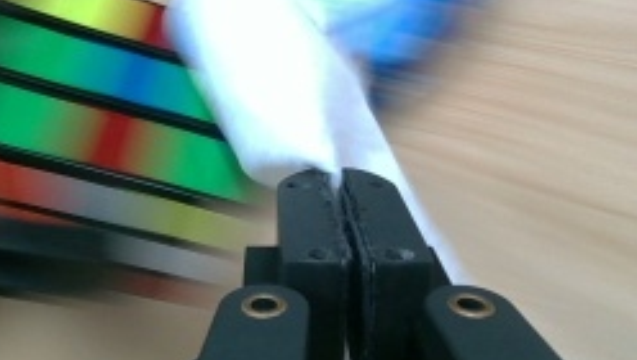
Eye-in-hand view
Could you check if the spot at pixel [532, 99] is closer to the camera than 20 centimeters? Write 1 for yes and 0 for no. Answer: 0
